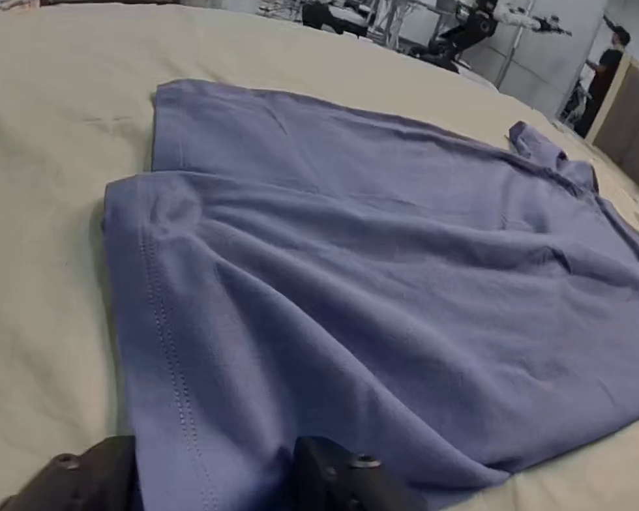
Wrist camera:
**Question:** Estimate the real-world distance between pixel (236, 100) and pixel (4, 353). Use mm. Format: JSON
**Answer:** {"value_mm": 262}

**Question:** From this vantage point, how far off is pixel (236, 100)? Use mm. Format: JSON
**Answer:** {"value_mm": 290}

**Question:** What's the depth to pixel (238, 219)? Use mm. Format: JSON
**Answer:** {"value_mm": 193}

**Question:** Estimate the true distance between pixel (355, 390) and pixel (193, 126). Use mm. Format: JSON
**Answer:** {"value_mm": 196}

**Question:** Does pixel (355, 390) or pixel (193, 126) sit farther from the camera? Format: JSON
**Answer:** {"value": "pixel (193, 126)"}

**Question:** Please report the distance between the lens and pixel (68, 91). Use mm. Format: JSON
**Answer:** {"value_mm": 245}

